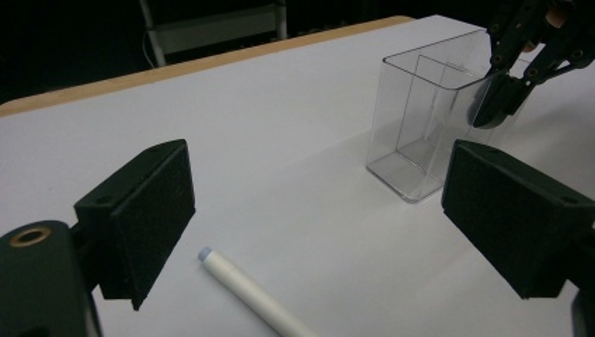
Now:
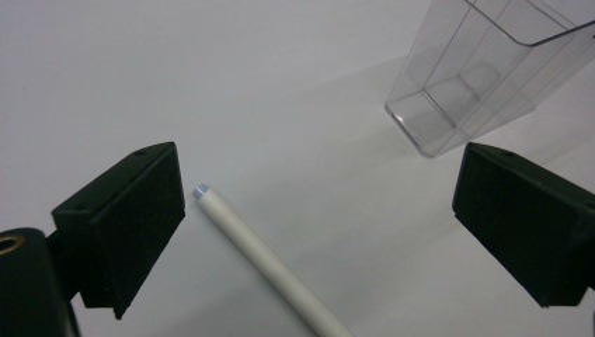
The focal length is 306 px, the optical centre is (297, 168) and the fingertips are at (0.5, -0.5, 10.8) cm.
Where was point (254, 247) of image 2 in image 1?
[256, 296]
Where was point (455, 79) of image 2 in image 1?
[421, 140]
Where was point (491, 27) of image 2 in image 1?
[437, 90]
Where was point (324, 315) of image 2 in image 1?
out of view
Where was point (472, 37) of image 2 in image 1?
[423, 103]
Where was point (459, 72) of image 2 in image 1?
[423, 134]
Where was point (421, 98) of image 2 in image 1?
[397, 157]
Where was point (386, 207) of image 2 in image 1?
[379, 249]
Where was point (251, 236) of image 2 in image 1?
[254, 287]
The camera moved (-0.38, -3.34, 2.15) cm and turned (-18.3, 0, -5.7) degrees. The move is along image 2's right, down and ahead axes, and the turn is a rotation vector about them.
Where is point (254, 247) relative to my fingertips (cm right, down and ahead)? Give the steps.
In image 1: (256, 296)
Lens distortion: small
Corrected for the turn = (256, 296) rotated by (18.3, 0, 5.7) degrees = (252, 187)
Parallax in y = 187 − 247 = -60 px
Pixels from centre = 187 − 168 = 19 px
Depth = (focal length × move down − pixels from centre × move ahead) / parallax = (306 × (-3.34) − 19 × 2.15) / (-60) = (-1022.04 − 40.85) / (-60) = -1062.89 / (-60) = 17.7 cm
Right of the camera = (x − centre x) × depth / focal length = (254 − 297) × 17.7 / 306 = -2.5 cm
Down from the camera = (y − centre y) × depth / focal length = (247 − 168) × 17.7 / 306 = 4.6 cm
Offset = (right, down, depth) − fingertips = (-2.5, 4.6, 17.7) − (0.5, -0.5, 10.8) = (-3.0, 5.1, 6.9) cm
If I closed now, would that point be between the fingertips? no
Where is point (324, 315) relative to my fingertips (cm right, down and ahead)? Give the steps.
In image 1: out of view, so can't triangulate
Depth by eye ≈ 16.8 cm
Right of the camera = (x − centre x) × depth / focal length = (324 − 297) × 16.8 / 306 = 1.5 cm
Down from the camera = (y − centre y) × depth / focal length = (315 − 168) × 16.8 / 306 = 8.1 cm
Offset = (right, down, depth) − fingertips = (1.5, 8.1, 16.8) − (0.5, -0.5, 10.8) = (1.0, 8.6, 6.0) cm
If I closed now, would that point be between the fingertips? no
